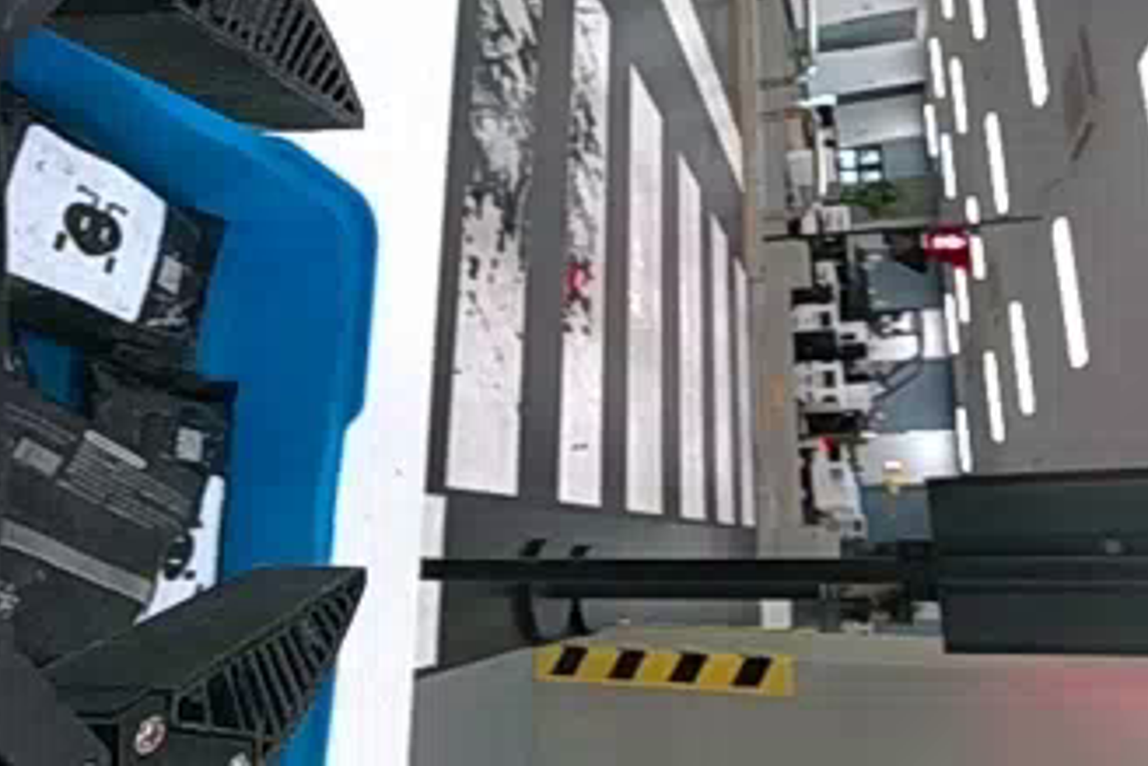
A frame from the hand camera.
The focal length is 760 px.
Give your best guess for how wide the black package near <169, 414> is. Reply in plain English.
1.4 inches, roughly.

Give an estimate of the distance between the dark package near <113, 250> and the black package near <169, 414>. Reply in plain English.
I'd say 3.0 inches.

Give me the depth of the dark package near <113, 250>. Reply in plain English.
Estimated at 11.6 inches.

